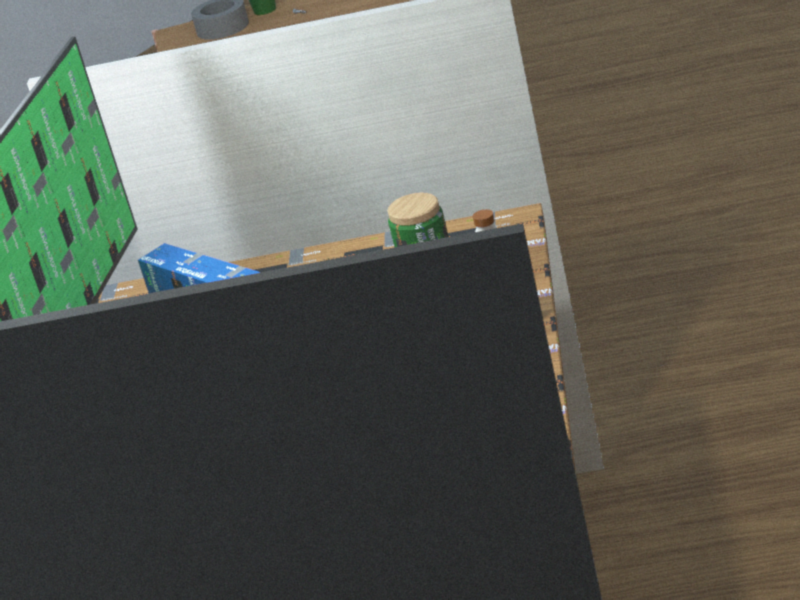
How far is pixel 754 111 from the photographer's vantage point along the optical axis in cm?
475.3

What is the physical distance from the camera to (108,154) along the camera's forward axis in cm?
298.3

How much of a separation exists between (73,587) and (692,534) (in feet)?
4.57

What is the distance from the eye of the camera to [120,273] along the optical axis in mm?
3398

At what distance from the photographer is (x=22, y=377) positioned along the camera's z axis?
2174 mm

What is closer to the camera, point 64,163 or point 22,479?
point 22,479

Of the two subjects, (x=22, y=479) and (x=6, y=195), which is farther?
(x=6, y=195)

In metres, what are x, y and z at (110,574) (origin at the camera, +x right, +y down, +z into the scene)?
(-0.351, 0.332, 2.314)

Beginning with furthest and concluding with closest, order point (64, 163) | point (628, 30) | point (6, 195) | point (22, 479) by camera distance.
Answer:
point (628, 30) > point (64, 163) > point (6, 195) > point (22, 479)

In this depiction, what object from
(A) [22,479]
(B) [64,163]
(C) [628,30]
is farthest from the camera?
(C) [628,30]

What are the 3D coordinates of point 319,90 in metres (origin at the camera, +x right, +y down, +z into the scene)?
(-0.136, -0.353, 3.218)

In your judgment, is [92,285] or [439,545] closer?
[439,545]

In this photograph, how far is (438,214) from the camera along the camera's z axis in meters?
2.88

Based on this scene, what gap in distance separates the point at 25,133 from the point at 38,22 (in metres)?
3.09

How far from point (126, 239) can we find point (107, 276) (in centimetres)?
10.6

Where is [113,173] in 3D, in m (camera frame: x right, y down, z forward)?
(-0.449, -0.198, 2.995)

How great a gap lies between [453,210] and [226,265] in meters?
0.68

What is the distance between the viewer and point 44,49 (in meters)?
5.72

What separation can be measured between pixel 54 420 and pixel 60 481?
8.6 cm

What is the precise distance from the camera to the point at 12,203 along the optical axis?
8.657 feet

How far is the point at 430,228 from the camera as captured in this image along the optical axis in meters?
2.87

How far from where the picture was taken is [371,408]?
2.19m

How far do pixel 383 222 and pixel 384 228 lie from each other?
0.47 inches
